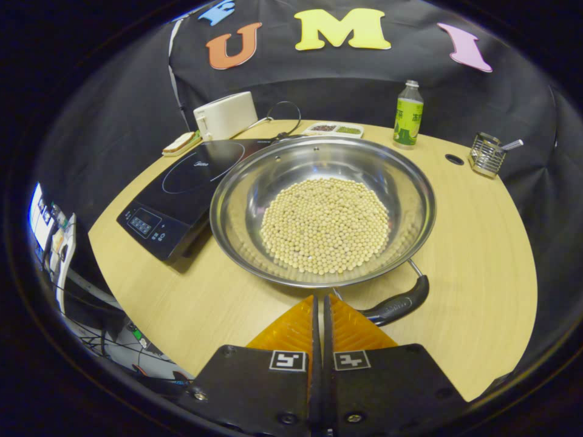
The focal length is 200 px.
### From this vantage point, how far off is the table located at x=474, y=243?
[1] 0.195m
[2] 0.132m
1

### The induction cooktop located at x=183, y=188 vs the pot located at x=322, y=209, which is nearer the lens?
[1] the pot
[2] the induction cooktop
1

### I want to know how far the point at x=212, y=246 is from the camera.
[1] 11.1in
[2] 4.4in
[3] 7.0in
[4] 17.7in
1

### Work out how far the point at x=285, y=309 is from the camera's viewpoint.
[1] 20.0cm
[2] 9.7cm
1

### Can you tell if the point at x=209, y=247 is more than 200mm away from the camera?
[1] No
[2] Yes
2

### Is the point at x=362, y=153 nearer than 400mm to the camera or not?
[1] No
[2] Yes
2

